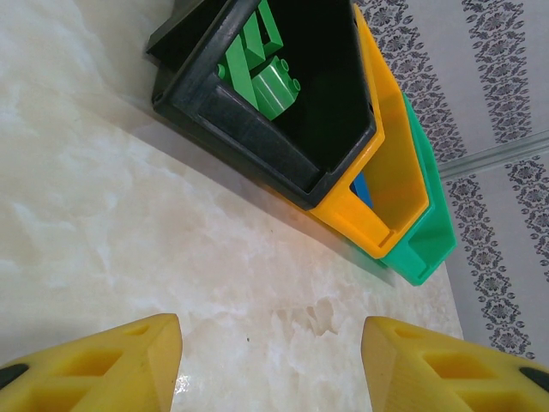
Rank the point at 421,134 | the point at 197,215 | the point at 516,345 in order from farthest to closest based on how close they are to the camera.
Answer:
the point at 516,345 > the point at 421,134 > the point at 197,215

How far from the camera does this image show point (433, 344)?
7.2cm

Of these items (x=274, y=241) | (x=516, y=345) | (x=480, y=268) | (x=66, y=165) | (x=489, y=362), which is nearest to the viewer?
(x=489, y=362)

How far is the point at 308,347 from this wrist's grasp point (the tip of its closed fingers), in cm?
14.8

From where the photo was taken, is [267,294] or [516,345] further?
[516,345]

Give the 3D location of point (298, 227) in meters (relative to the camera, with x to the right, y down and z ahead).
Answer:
(0.023, 0.015, 0.261)

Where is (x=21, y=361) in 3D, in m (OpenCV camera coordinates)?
(-0.049, 0.030, 0.066)

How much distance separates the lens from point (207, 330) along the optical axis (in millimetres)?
162

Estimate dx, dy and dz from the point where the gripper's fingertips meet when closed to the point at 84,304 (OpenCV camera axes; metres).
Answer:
(-0.067, 0.000, 0.027)

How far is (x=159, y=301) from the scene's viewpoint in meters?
0.145

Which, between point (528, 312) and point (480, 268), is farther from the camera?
point (480, 268)

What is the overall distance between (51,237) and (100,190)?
28 millimetres

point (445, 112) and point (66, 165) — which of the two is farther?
point (445, 112)

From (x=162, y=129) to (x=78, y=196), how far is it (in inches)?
2.40

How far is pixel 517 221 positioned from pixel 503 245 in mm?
63

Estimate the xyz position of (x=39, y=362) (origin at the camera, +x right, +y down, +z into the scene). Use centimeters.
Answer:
(-4.5, 3.0, 6.5)

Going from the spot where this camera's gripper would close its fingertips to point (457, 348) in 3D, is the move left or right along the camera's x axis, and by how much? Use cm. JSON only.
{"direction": "right", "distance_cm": 3.9}

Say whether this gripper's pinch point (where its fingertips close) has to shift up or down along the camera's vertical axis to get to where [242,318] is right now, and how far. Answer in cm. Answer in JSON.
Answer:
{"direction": "down", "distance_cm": 2.5}

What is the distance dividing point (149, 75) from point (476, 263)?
841 millimetres

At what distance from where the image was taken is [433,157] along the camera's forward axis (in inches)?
17.12

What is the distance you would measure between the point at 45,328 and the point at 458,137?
86.7 centimetres

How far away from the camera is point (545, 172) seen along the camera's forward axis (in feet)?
2.482

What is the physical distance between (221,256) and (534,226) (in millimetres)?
825

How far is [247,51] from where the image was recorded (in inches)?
7.98

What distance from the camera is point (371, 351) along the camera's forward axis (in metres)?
0.087

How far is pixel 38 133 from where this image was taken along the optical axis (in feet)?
0.406

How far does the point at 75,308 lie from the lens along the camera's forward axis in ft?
0.385
